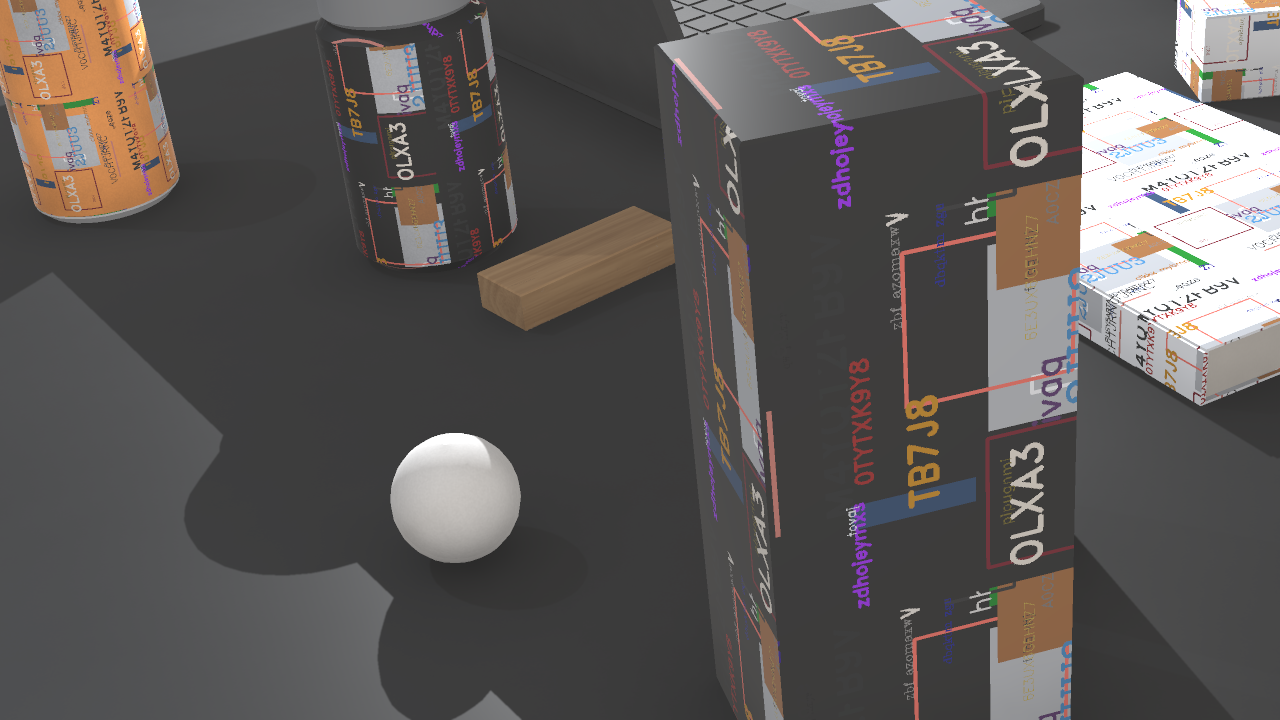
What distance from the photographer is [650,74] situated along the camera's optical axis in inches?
32.54

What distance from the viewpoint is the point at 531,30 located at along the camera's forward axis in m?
0.91

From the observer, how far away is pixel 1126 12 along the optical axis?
930 mm

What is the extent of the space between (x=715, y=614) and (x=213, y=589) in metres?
0.17

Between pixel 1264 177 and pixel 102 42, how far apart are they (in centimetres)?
48.1

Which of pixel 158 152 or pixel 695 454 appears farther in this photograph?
pixel 158 152

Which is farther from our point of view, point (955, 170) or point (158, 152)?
point (158, 152)

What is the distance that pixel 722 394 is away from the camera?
0.43 metres

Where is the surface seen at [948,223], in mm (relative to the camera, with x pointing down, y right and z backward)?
(-29, 65, -388)

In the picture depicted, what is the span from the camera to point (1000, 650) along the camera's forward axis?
1.468 feet

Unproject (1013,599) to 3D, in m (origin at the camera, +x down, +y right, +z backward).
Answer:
(0.057, 0.089, -0.441)

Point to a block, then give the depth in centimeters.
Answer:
(577, 268), 70.6 centimeters

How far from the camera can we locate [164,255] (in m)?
0.79

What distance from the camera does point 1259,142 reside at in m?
0.73

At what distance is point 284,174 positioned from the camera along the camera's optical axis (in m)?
0.86

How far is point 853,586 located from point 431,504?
16.6 centimetres

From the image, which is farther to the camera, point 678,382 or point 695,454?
point 678,382

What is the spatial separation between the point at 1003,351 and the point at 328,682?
22.8cm
